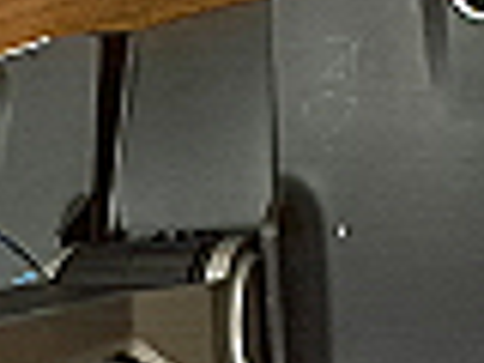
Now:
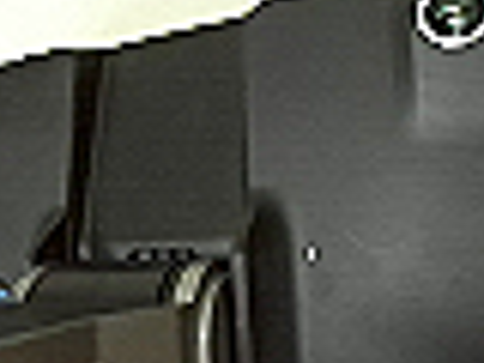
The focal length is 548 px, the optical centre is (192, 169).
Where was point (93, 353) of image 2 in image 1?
[129, 328]
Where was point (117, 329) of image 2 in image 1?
[149, 306]
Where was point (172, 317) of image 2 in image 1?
[203, 295]
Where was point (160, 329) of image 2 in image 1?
[191, 307]
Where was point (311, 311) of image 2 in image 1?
[343, 291]
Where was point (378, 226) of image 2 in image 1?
[411, 205]
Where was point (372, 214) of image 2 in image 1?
[404, 193]
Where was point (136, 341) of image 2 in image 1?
[170, 319]
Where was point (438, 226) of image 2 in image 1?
[473, 205]
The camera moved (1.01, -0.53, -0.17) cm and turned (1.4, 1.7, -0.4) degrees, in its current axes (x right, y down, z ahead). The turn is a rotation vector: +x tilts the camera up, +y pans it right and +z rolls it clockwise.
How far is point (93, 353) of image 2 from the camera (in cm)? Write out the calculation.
Same point in image 1: (129, 328)
Lens distortion: small
Without the rotation = (129, 328) rotated by (-1.4, -1.7, 0.4) degrees = (111, 343)
Disparity in x = 111 − 93 = 18 px
Pixels from centre = 111 − 192 = -81 px
Depth = (focal length × move right − pixels from centre × move ahead) / disparity = (548 × 1.01 − (-81) × (-0.17)) / 18 = (553.48 − 13.77) / 18 = 539.71 / 18 = 30.0 cm
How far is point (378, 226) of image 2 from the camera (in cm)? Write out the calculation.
Same point in image 1: (411, 205)
Lens distortion: small
Without the rotation = (411, 205) rotated by (-1.4, -1.7, 0.4) degrees = (392, 219)
Disparity in x = 392 − 378 = 14 px
Pixels from centre = 392 − 192 = 200 px
Depth = (focal length × move right − pixels from centre × move ahead) / disparity = (548 × 1.01 − 200 × (-0.17)) / 14 = (553.48 − (-34)) / 14 = 587.48 / 14 = 42.0 cm
